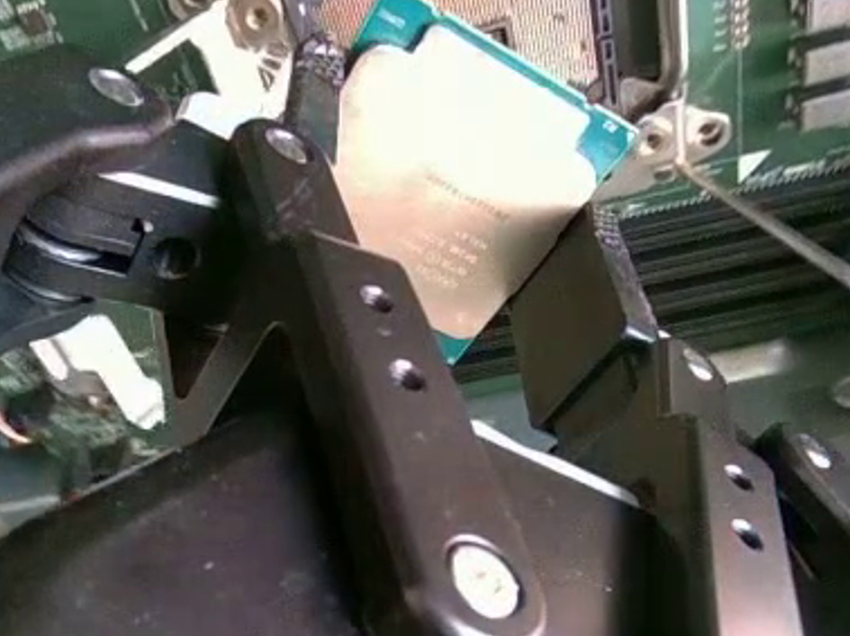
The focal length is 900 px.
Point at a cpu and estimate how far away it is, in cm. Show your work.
Pixel: (471, 151)
Edge pixels: (349, 79), (547, 249)
Size in pixels = √((547 − 349)² + (249 − 79)²) = 261 px
Actual size ≈ 4.0 cm
Distance from the camera = focal length × actual size / size in pixels = 900 × 4.0 / 261 = 13.8 cm
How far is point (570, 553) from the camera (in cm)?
7.7
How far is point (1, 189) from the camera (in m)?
0.08
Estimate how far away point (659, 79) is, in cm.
17.7
